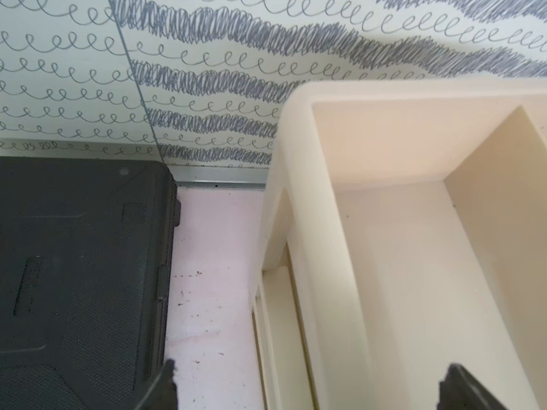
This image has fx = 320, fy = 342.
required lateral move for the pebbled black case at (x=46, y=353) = Left
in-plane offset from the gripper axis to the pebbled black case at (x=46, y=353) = 19.4 centimeters left and 11.0 centimeters down
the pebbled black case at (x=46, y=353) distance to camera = 23.5 centimeters
